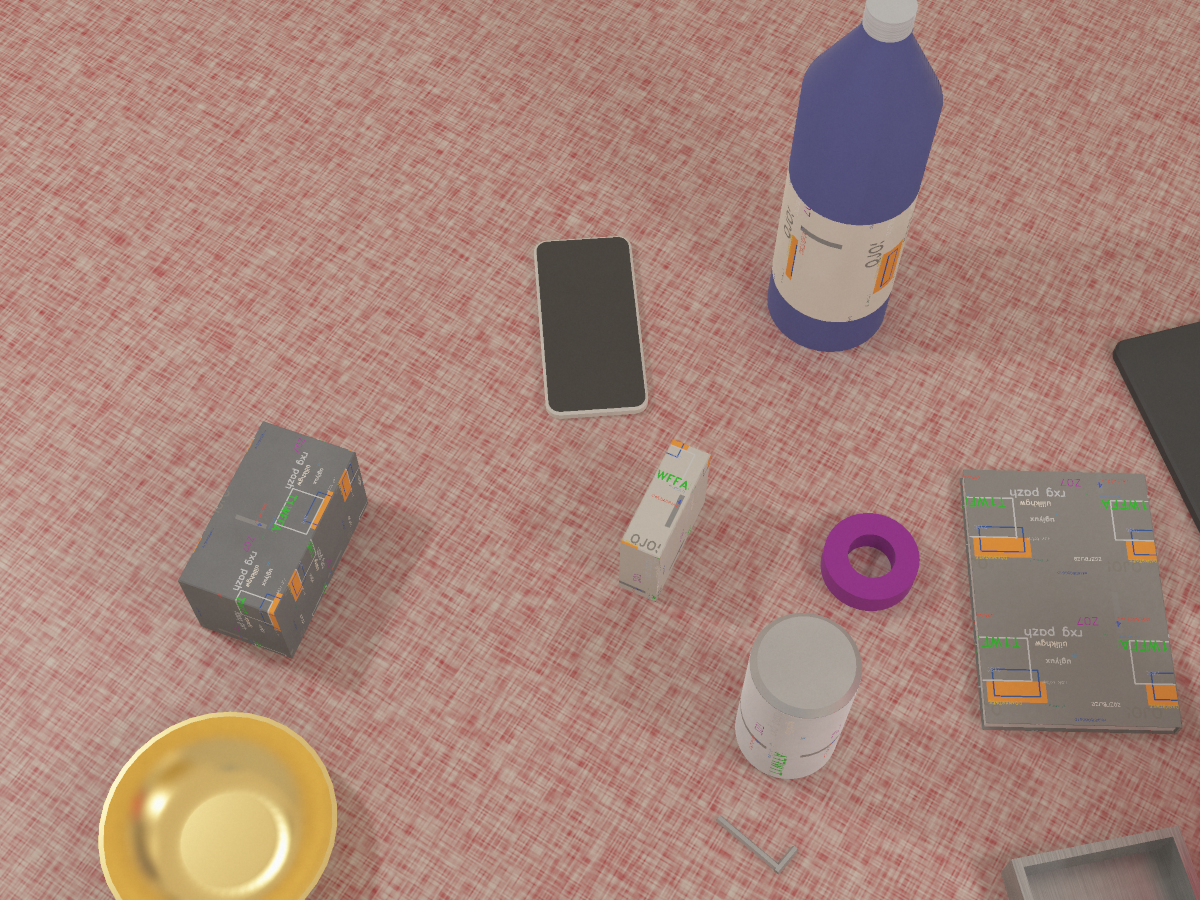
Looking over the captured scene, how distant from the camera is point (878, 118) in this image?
1026mm

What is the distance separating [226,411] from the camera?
1.214 meters

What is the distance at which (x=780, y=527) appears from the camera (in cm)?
117.2

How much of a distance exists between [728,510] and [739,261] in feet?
0.689

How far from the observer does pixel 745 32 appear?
1.388m

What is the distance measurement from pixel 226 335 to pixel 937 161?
0.560m

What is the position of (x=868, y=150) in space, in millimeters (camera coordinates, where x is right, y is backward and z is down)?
(164, -1038, -183)

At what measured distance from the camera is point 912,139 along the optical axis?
1039 mm

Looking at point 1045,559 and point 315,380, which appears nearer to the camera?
point 1045,559

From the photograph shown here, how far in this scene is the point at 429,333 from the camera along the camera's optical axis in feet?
4.090

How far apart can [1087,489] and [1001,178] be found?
0.280 meters

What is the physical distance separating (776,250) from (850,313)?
6.8 centimetres

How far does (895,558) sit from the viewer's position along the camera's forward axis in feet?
3.744

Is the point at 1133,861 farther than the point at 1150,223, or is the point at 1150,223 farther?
the point at 1150,223

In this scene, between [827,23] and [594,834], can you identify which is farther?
[827,23]

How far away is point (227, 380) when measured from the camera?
48.28 inches

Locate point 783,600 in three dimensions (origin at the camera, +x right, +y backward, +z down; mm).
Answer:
(124, -1146, 101)
